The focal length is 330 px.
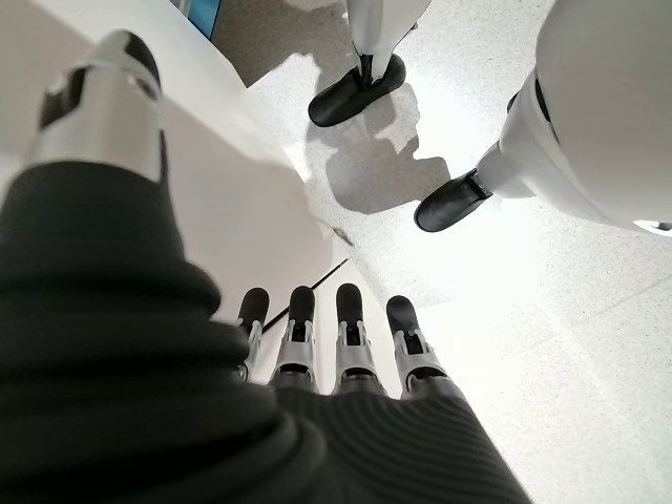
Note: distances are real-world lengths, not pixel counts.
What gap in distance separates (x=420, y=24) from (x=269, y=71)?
28.0 cm

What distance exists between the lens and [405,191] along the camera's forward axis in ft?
1.921

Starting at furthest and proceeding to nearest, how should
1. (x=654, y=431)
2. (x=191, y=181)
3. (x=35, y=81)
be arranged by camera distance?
(x=654, y=431), (x=191, y=181), (x=35, y=81)

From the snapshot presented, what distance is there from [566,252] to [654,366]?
0.673 ft

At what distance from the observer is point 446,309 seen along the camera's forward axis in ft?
1.864

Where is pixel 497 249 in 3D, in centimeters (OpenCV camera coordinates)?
(30.4, 2.6, 55.8)

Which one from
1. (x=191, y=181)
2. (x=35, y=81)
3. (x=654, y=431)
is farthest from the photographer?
(x=654, y=431)

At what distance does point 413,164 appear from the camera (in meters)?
0.585

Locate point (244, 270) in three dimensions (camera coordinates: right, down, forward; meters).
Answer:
(-0.045, 0.023, 0.208)

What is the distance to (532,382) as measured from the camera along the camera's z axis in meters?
0.540

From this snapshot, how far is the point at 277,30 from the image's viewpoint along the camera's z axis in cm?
62.4

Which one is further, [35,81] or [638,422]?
[638,422]

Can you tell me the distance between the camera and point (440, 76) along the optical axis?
1.898 ft

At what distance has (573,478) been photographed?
1.720 ft

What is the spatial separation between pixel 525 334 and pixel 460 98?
40.6cm

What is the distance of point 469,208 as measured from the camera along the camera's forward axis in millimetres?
555

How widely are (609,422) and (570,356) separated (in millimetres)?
109

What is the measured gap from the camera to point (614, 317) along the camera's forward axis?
523 millimetres

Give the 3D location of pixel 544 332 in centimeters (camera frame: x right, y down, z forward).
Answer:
(36.7, 15.8, 54.0)

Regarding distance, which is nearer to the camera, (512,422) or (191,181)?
(191,181)

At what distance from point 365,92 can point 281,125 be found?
16.3 cm

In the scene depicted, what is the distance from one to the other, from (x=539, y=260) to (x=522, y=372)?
18.2cm

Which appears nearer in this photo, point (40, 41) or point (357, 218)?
point (40, 41)
